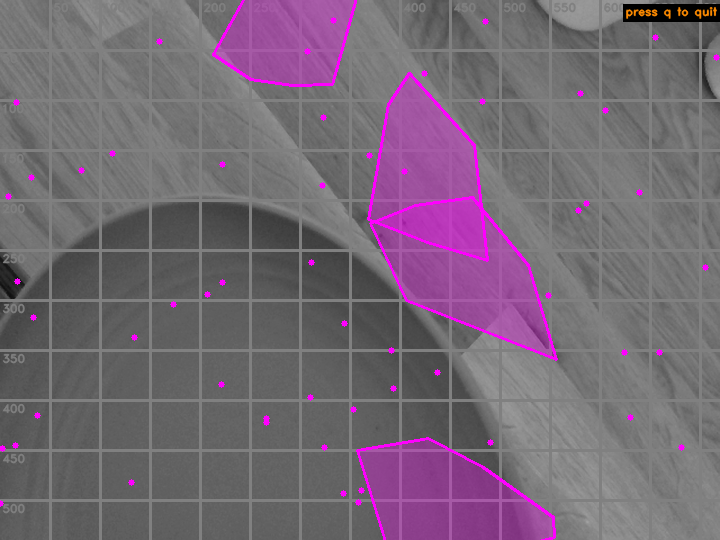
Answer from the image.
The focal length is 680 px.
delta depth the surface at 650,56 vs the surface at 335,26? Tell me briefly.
Depth difference is 10.6 centimeters.
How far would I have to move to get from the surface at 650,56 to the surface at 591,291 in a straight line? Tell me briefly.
About 19.5 centimeters.
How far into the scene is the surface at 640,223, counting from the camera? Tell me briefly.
Estimated at 47.6 centimeters.
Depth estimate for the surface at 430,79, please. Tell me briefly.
The surface at 430,79 sits about 42.6 centimeters away.
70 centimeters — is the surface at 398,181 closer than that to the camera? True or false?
True.
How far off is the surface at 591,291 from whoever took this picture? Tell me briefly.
Close to 44.8 centimeters.
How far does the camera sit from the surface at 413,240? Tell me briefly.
Approximately 40.0 centimeters.
